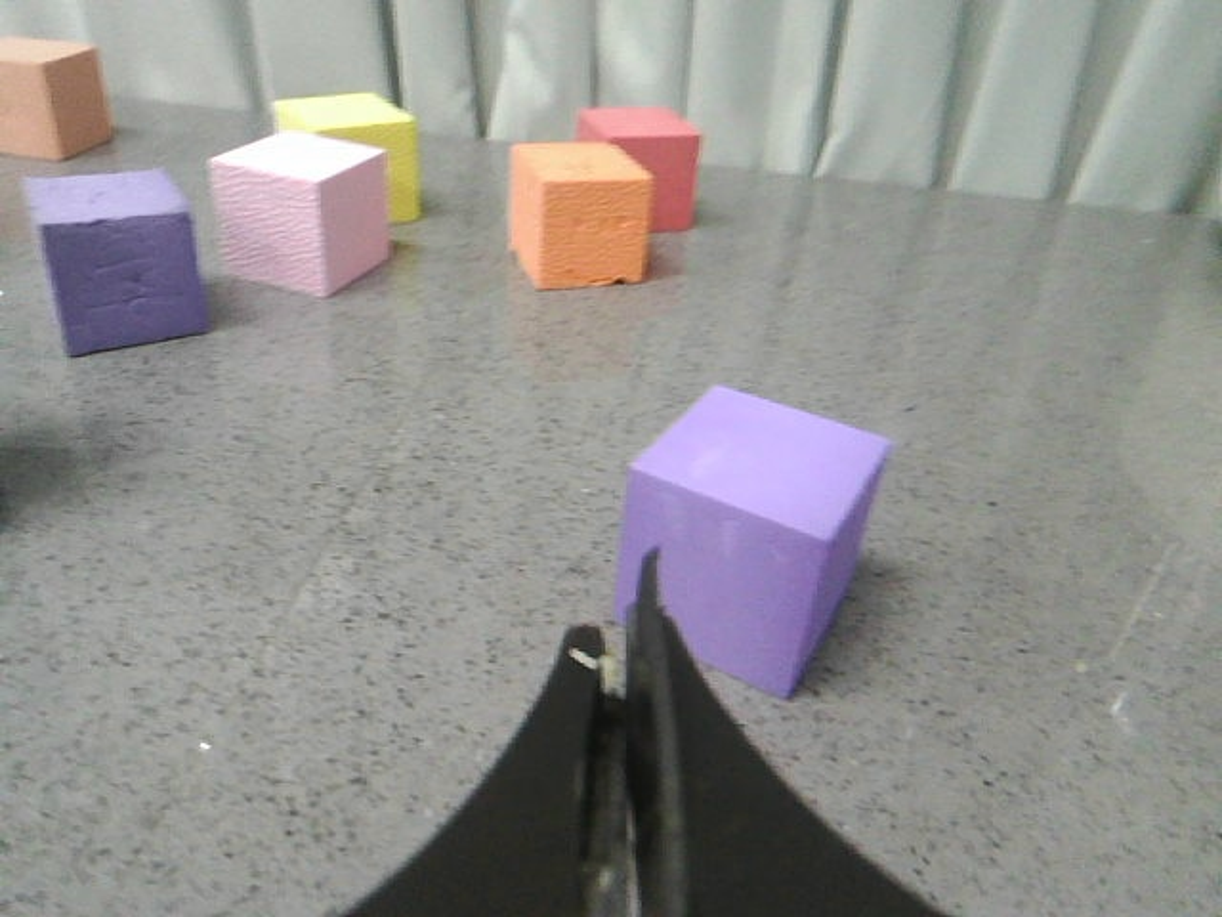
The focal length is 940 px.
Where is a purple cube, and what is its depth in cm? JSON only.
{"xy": [117, 234], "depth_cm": 39.2}
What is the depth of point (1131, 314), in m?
0.537
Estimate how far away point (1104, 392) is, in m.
0.452
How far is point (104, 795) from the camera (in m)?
0.231
